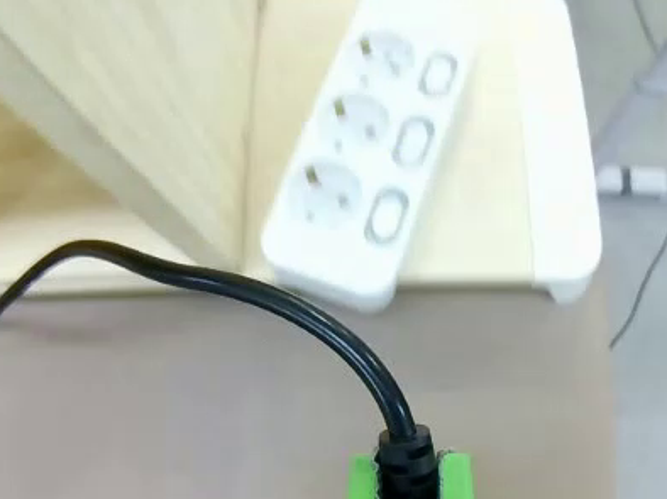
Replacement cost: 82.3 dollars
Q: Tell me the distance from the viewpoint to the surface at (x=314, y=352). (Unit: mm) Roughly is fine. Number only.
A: 376
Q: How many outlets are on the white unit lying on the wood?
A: Three outlets
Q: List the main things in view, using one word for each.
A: Sockets, cable, gripper, wood, table
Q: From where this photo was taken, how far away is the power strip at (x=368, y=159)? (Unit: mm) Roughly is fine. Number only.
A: 306
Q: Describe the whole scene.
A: A gripper with bright green tips holds the end of a black cable at the bottom of the photo. Above it, a white unit with sockets rests on pale wood, next to an upright wooden panel. A grey area with a thin dark cord is visible on the right.
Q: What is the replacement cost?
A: The replacement cost is 82.3 dollars.
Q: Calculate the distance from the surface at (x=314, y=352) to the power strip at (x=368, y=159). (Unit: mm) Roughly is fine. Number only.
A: 132
